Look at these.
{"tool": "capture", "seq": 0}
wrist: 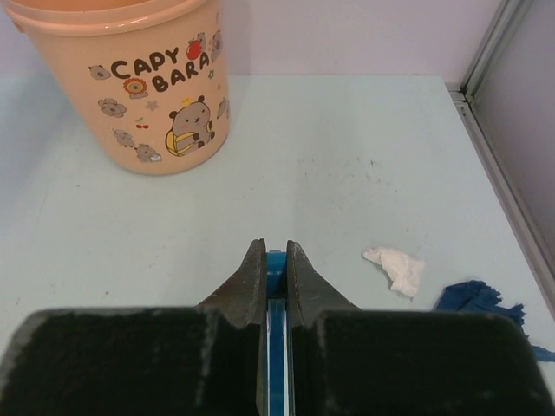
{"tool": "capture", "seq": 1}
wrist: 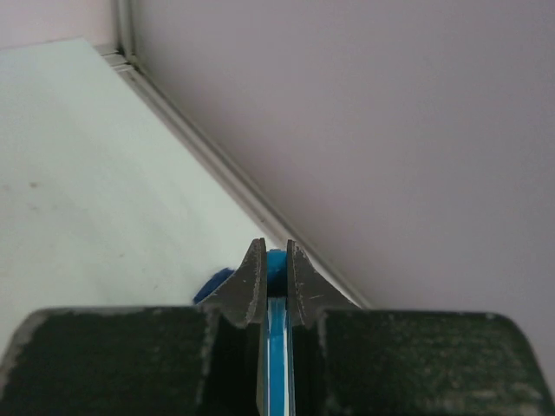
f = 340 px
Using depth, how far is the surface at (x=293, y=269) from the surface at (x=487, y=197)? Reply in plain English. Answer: Roughly 0.251 metres.
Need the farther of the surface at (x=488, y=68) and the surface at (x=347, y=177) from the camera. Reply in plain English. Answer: The surface at (x=347, y=177) is farther.
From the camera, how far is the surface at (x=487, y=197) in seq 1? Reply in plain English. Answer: Looks like 0.286 metres.
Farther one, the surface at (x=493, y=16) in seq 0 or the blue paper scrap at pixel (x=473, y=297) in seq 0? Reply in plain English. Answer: The farther one is the surface at (x=493, y=16) in seq 0.
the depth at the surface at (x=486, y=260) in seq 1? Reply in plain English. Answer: Looks like 0.314 metres.
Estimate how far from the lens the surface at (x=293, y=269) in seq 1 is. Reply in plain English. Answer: The camera is 0.106 metres from the surface at (x=293, y=269) in seq 1.
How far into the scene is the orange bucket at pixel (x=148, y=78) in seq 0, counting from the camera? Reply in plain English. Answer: It's 0.364 metres away.
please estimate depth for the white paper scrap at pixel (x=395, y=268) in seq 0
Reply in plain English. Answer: 0.401 metres or so.
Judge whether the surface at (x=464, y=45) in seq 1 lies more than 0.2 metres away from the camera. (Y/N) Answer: Y.
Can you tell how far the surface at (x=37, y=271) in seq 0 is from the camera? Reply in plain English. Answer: The camera is 0.417 metres from the surface at (x=37, y=271) in seq 0.
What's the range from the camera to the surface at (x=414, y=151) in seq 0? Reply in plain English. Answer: It's roughly 0.536 metres from the lens.
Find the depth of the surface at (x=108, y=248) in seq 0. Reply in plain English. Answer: It's 0.435 metres away.
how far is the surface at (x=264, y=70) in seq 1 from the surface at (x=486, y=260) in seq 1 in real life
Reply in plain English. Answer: Estimated: 0.307 metres.
